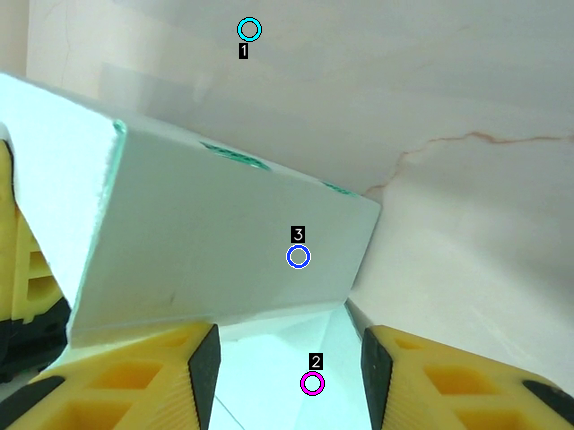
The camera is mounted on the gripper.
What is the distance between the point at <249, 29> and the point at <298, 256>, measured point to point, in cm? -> 13.6
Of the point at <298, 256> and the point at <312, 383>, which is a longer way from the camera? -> point at <312, 383>
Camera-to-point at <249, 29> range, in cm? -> 18.5
